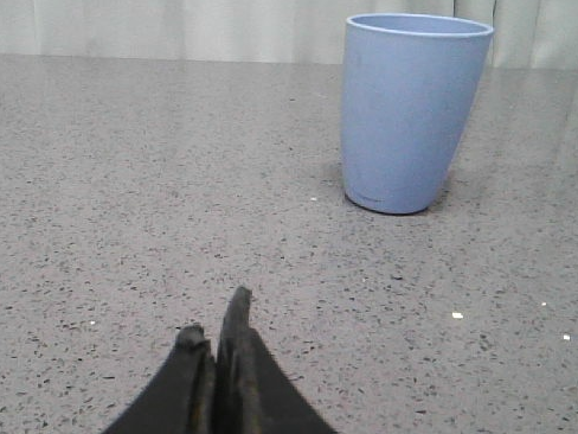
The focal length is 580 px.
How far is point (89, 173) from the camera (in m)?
0.401
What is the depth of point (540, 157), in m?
0.456
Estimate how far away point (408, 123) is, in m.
0.317
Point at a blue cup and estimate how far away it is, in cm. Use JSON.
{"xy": [411, 72], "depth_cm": 30.0}
